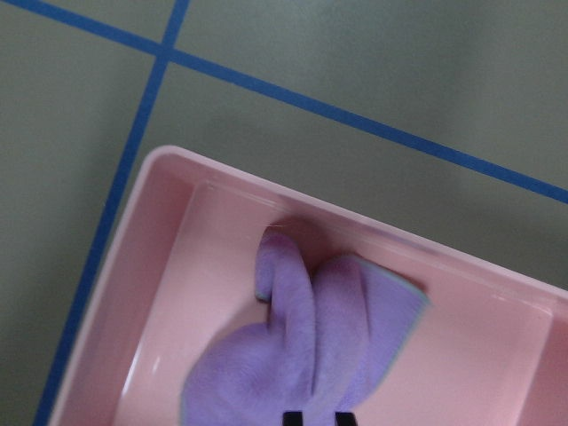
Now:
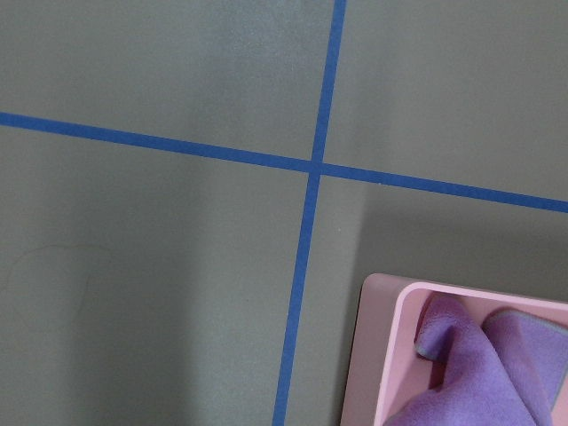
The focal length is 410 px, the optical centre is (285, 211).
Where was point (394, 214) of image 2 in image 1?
[243, 121]
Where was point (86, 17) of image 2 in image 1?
out of view
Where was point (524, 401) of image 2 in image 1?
[317, 339]
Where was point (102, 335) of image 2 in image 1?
out of view
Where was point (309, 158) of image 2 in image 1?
[159, 40]
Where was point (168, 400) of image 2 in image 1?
out of view
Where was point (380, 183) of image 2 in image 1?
[234, 84]
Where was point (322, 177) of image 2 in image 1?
[170, 63]
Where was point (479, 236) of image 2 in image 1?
[336, 166]
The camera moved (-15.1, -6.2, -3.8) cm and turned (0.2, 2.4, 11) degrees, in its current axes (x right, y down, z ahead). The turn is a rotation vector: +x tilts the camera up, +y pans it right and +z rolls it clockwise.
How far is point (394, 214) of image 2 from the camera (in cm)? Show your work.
Match in image 1: (243, 121)
Lens distortion: small
Without the rotation = (243, 121) rotated by (-0.2, -2.4, -11) degrees = (209, 133)
Shift in x = 209 − 394 = -185 px
Pixels from centre = 209 − 285 = -76 px
Depth = (focal length × move right − pixels from centre × move ahead) / shift = (410 × (-15.1) − (-76) × (-3.8)) / (-185) = (-6191 − 288.8) / (-185) = -6479.8 / (-185) = 35.0 cm
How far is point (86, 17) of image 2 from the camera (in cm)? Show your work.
Match in image 1: out of view, so can't triangulate
Estimated depth ≈ 32.8 cm
